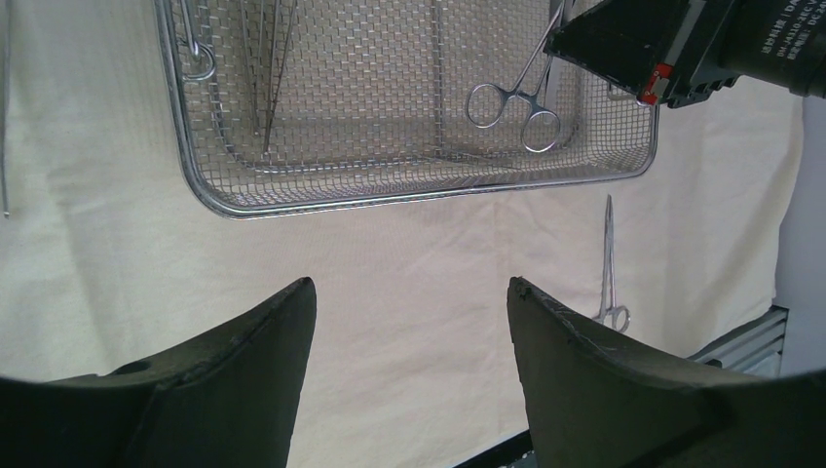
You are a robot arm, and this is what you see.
Q: Is the scissors at (612, 311) to the gripper's left or to its right?
A: I'd say right.
Q: Is the cloth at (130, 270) to the gripper's left or to its right?
A: I'd say left.
Q: Along the direction of approach, how far does the cloth lie ahead of the tips (centimetres)?
A: About 5.4cm.
Q: Forward gap along the gripper's axis between gripper tips and the scissors at (612, 311) (centimetres)?
A: 14.6cm in the pointing direction.
